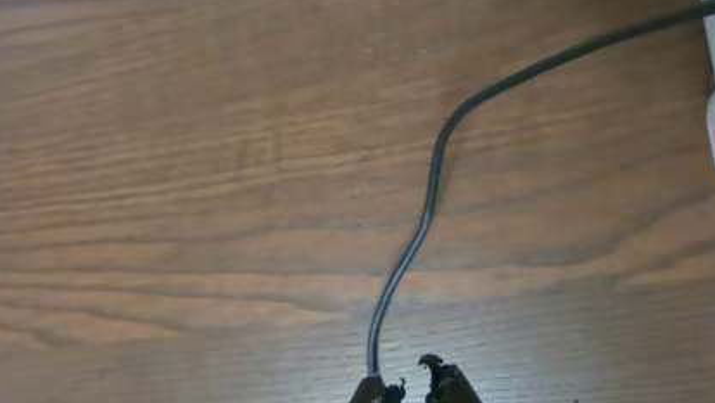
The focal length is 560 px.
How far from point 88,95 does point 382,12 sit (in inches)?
7.45

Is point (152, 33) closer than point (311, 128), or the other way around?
point (311, 128)

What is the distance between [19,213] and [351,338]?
9.06 inches

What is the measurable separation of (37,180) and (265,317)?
175mm

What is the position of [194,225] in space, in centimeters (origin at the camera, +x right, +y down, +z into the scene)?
(-9.4, 1.4, 33.3)

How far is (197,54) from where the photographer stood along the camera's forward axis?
0.336 metres

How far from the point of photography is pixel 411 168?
0.297m

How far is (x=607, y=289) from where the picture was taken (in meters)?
0.268

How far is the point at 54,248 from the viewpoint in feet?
1.181

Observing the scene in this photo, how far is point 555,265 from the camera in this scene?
275mm

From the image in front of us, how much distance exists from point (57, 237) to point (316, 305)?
6.88 inches

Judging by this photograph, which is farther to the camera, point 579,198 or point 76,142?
point 76,142

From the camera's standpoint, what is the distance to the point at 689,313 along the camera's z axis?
10.10 inches

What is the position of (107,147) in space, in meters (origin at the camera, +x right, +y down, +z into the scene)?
(-0.151, -0.032, 0.351)

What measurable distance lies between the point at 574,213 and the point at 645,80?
0.073m

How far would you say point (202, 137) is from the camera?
0.333 m

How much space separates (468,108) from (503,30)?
0.043m

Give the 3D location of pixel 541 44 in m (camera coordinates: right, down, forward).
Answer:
(0.094, -0.080, 0.280)

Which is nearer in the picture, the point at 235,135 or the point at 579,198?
the point at 579,198

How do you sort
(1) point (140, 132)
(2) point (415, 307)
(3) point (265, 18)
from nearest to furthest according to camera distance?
1. (2) point (415, 307)
2. (3) point (265, 18)
3. (1) point (140, 132)

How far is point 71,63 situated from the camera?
1.182 ft

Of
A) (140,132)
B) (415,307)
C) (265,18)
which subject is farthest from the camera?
(140,132)

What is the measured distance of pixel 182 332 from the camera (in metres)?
0.333
